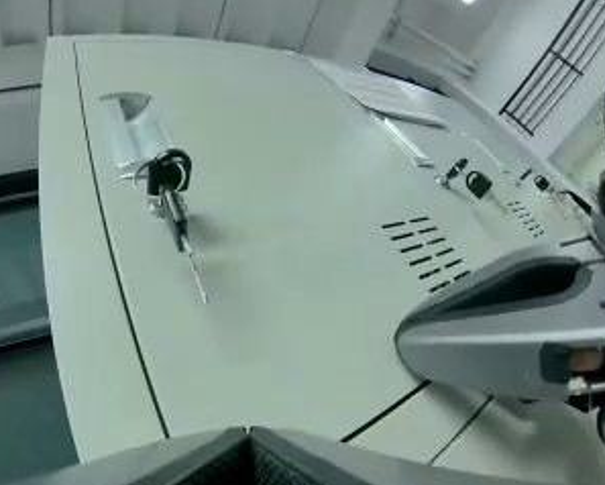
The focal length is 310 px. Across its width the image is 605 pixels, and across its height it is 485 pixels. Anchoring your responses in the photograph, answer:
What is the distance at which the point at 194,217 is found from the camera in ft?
0.52

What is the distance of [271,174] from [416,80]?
6.07 m

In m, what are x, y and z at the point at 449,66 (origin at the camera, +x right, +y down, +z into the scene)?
(2.955, -3.457, 5.614)

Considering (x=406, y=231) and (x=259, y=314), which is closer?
(x=259, y=314)

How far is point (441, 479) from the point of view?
6.4cm

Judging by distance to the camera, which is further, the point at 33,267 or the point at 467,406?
the point at 33,267

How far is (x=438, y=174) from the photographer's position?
34.5 cm

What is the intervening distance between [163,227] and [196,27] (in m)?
1.47

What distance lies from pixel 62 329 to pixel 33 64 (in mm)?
1317

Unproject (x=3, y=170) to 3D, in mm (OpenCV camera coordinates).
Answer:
(-1123, -315, 838)

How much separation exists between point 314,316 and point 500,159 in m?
0.58

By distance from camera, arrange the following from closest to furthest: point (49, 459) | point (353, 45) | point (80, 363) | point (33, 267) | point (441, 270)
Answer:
point (80, 363) → point (441, 270) → point (49, 459) → point (33, 267) → point (353, 45)

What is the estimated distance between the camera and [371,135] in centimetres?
33.2

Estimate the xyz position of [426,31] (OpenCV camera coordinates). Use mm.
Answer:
(2179, -3532, 4691)

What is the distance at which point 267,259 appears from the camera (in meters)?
0.16

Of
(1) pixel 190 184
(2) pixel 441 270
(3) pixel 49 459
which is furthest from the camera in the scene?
(3) pixel 49 459

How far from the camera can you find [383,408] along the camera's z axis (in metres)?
0.13

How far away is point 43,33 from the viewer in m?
0.83

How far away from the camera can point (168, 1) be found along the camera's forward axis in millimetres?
1031

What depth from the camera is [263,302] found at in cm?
14.2

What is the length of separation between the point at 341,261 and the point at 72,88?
24.5 cm

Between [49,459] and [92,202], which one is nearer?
[92,202]

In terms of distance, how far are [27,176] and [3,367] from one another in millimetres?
770
